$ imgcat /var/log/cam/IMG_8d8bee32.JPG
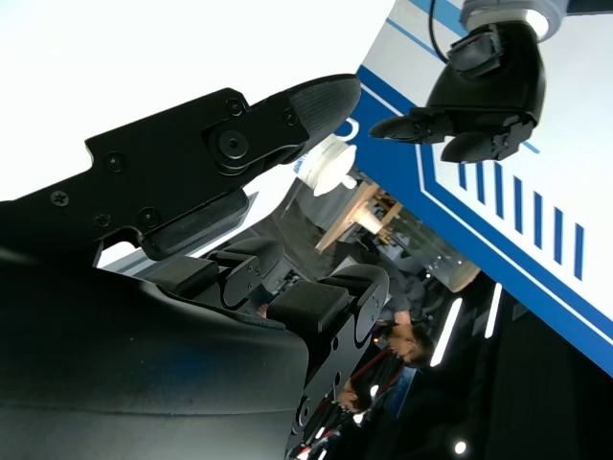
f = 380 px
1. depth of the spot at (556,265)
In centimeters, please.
105.0 centimetres
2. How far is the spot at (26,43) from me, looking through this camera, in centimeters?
21.8 centimetres
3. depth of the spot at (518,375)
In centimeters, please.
357.0 centimetres
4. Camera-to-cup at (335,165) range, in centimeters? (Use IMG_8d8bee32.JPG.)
53.7 centimetres
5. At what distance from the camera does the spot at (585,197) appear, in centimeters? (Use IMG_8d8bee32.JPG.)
94.4 centimetres
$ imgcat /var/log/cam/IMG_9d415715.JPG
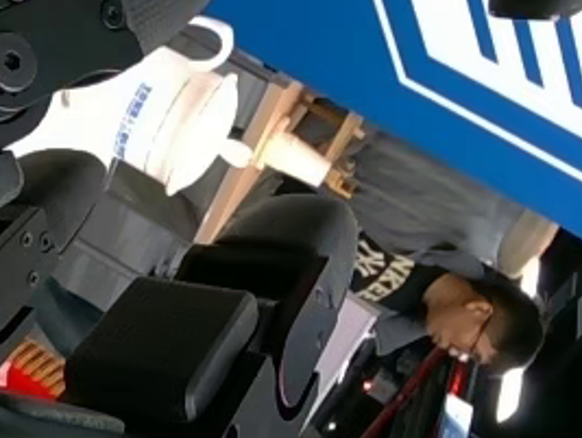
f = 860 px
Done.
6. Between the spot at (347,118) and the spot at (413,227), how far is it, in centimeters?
24.7 centimetres
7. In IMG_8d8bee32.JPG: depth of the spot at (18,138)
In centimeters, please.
25.3 centimetres
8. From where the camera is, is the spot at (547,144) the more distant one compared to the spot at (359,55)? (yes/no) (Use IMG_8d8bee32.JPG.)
Yes
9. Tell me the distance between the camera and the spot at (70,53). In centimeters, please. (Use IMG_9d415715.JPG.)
9.1 centimetres
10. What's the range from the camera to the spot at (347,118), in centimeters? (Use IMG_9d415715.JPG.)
164.8 centimetres
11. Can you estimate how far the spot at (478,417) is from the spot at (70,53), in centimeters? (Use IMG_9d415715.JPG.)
504.9 centimetres
